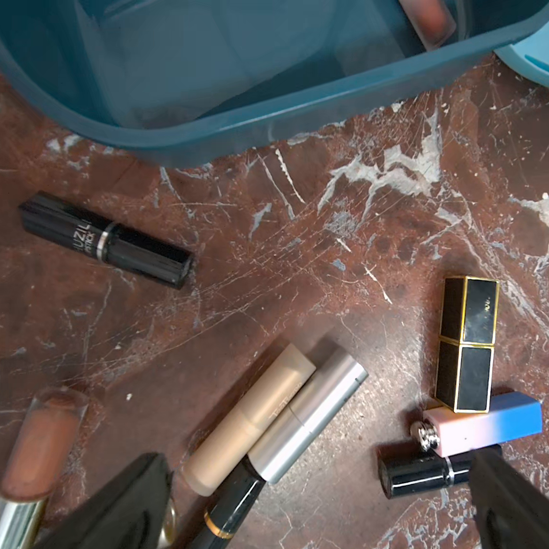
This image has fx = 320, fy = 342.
**Question:** Left or right: which way must the jaws travel to line up with the pink-to-blue case seen at 482,429? Answer in a sentence.
**Answer:** I'd say right.

